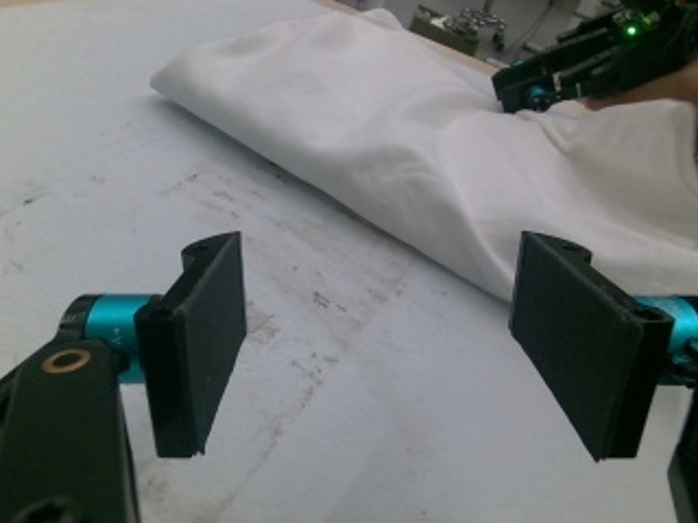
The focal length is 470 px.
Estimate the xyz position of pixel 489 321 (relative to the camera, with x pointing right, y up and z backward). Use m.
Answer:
(0.064, -0.027, -0.216)

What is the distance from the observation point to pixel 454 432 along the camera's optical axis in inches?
6.60

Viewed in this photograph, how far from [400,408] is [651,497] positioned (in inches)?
3.64

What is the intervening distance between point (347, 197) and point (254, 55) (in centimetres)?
13.8

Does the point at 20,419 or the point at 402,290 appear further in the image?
the point at 402,290

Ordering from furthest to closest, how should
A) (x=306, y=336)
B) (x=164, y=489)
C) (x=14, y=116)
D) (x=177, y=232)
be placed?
(x=14, y=116)
(x=177, y=232)
(x=306, y=336)
(x=164, y=489)

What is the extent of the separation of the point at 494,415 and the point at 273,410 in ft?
0.27

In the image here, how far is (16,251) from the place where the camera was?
181 millimetres

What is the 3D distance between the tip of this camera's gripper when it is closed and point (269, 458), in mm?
71

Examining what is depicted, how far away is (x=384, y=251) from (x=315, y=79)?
0.14 m

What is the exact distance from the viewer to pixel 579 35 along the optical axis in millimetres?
359

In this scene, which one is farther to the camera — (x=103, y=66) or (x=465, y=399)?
(x=103, y=66)

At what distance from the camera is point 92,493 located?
48mm

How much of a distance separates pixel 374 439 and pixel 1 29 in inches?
14.67

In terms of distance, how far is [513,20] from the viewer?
2.93 m

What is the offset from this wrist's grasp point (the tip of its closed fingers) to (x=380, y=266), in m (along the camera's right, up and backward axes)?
(0.007, 0.004, -0.113)

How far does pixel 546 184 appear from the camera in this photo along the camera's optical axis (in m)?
0.26

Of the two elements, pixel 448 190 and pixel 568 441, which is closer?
pixel 568 441

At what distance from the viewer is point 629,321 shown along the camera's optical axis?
0.07 meters

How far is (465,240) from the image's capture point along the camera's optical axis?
22.7 cm

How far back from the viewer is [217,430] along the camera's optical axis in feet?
0.48

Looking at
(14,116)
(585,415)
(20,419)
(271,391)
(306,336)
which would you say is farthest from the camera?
(14,116)

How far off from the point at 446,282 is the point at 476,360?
0.150ft

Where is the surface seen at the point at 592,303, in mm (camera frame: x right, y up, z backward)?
(42, -7, -83)

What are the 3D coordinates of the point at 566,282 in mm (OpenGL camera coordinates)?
(41, -4, -91)

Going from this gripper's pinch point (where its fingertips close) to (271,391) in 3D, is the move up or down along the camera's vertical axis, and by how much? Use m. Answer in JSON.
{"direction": "down", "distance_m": 0.038}

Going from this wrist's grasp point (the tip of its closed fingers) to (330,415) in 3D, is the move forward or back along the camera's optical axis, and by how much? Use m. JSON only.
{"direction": "forward", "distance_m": 0.048}
